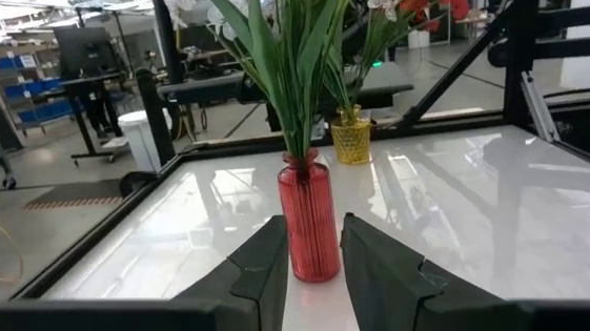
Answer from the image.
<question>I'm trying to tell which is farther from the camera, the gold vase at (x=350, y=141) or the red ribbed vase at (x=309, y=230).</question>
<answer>the gold vase</answer>
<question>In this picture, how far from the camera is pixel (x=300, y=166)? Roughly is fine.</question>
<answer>~31 cm</answer>
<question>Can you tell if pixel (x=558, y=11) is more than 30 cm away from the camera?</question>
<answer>yes</answer>
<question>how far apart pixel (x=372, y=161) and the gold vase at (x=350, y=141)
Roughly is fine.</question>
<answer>~6 cm</answer>
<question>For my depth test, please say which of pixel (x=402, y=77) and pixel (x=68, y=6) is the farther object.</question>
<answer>pixel (x=68, y=6)</answer>
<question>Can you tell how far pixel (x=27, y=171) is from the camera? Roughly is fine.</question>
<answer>~416 cm</answer>
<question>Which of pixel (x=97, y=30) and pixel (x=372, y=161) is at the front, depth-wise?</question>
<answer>pixel (x=372, y=161)</answer>
